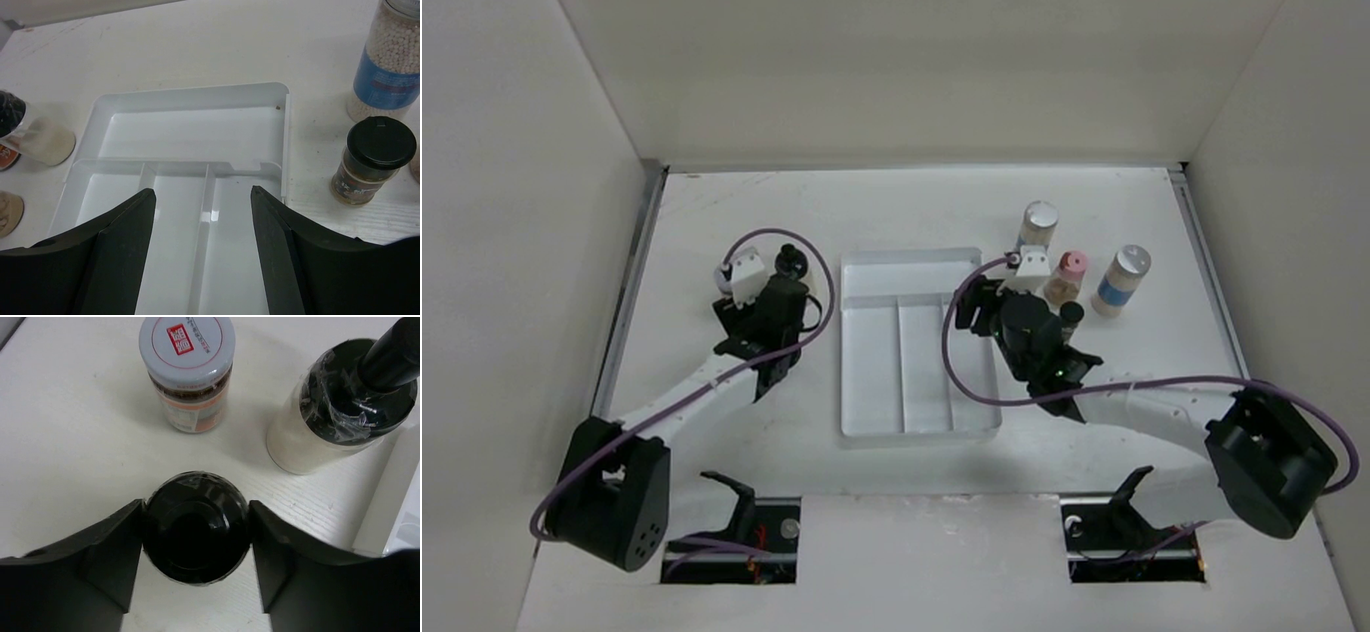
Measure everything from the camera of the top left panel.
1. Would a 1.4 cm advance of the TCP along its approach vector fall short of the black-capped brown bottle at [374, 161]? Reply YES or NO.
YES
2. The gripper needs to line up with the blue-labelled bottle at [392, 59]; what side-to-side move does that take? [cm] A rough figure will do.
15 cm right
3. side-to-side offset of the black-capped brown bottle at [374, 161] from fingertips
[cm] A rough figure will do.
11 cm right
